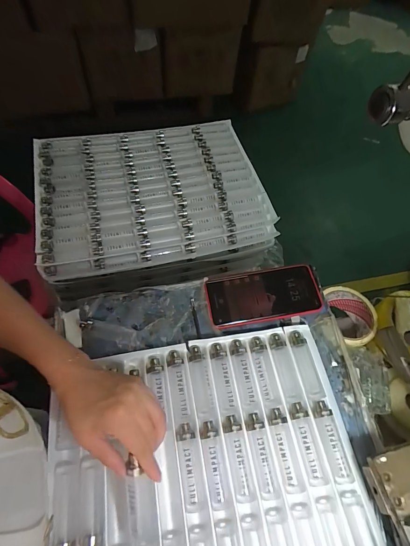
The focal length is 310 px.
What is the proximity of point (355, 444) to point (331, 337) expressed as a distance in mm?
130

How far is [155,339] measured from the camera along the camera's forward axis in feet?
1.40

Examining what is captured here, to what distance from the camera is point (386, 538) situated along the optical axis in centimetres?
33.0

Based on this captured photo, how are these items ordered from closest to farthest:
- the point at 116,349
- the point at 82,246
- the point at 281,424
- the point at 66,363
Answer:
the point at 66,363 → the point at 281,424 → the point at 116,349 → the point at 82,246

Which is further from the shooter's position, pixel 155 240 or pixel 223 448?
pixel 155 240

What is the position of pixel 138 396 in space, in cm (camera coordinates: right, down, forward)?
(-6.7, 12.4, 31.2)

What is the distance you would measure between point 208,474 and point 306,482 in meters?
0.10

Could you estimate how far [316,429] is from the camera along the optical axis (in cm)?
36.4

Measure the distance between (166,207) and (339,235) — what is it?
1.15 meters

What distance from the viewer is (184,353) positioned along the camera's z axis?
1.341 feet

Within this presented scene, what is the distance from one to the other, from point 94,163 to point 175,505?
2.130 ft

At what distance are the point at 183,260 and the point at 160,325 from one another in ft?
0.70

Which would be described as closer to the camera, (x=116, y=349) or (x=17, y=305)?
(x=17, y=305)

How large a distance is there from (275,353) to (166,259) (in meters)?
0.29

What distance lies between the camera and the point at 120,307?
1.493ft

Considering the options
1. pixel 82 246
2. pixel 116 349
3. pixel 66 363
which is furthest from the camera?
pixel 82 246

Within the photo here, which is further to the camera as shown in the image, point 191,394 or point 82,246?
point 82,246

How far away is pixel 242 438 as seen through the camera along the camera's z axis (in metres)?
0.35

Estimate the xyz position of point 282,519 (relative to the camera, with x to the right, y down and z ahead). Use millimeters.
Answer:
(81, 256, 322)

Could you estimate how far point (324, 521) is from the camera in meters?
0.32

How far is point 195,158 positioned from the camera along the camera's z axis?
2.364ft

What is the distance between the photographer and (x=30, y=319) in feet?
1.18

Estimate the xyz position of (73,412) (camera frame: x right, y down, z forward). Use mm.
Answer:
(-129, 136, 304)
